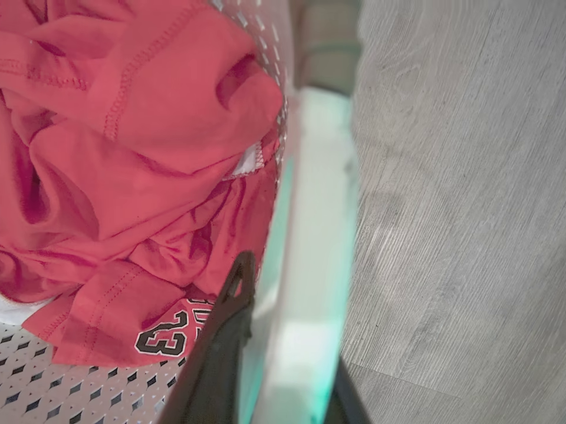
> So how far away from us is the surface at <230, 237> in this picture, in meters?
0.192m
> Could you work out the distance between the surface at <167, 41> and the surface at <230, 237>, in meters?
0.117m
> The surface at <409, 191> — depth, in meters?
0.404m
